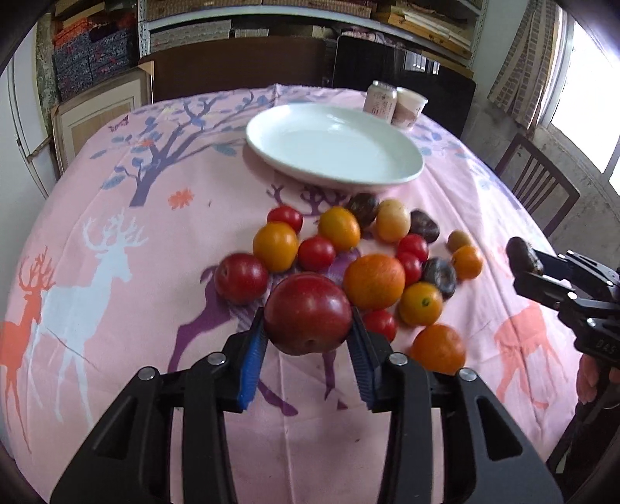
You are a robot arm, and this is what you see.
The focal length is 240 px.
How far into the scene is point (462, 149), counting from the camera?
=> 40.7 cm
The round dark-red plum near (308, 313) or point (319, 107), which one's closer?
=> The round dark-red plum near (308, 313)
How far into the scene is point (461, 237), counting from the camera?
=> 22.3 cm
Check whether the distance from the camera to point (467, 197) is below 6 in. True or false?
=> False
